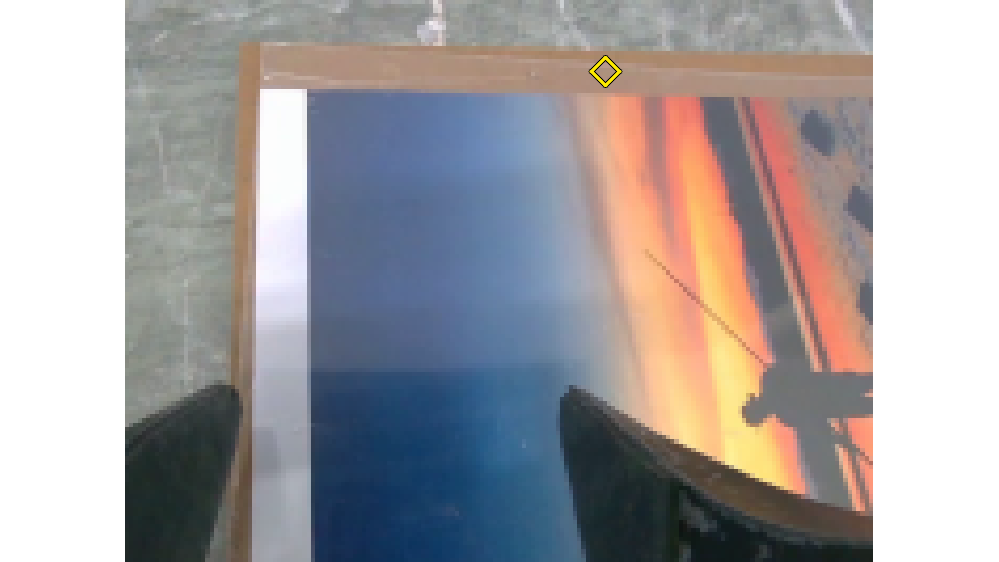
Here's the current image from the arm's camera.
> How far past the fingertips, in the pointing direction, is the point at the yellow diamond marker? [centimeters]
About 14.4 centimetres.
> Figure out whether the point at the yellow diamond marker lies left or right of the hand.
Right.
